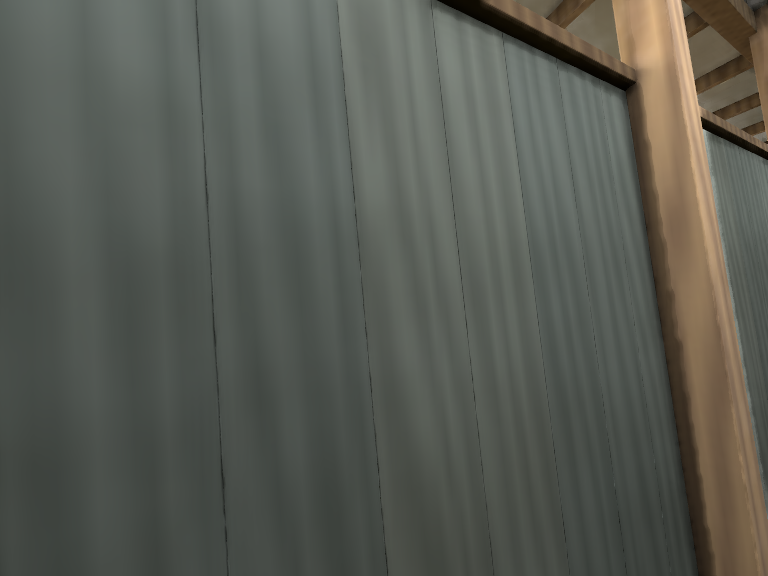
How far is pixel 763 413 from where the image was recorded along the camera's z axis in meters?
0.863

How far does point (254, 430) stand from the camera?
264 millimetres

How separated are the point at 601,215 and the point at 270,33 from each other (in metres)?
0.655

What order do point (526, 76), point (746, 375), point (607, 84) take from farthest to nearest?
point (746, 375), point (607, 84), point (526, 76)

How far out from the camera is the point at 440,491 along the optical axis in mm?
345

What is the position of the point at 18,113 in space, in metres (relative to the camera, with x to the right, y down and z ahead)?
(-0.292, -0.140, 0.216)

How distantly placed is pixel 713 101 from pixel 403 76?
2.782 m

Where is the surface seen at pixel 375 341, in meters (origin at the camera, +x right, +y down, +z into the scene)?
(-0.010, 0.065, 0.326)

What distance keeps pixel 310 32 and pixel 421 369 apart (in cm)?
43.9

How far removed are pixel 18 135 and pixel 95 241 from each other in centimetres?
9.5

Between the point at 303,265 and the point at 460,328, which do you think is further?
the point at 460,328

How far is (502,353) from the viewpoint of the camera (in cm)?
41.2

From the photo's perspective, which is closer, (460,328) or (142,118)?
(142,118)

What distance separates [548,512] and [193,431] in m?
0.516

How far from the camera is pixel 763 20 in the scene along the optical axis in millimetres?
1182

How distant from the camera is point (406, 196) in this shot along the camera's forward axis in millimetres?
364

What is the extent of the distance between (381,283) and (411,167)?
0.170m

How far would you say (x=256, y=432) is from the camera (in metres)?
0.265

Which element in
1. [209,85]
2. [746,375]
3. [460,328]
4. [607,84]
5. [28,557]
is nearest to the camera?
[28,557]

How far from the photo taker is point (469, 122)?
0.427 meters

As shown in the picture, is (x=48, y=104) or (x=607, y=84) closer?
(x=48, y=104)

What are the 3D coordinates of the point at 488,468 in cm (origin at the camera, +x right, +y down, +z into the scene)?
(14.8, 25.5, 38.1)

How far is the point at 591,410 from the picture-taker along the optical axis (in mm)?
491
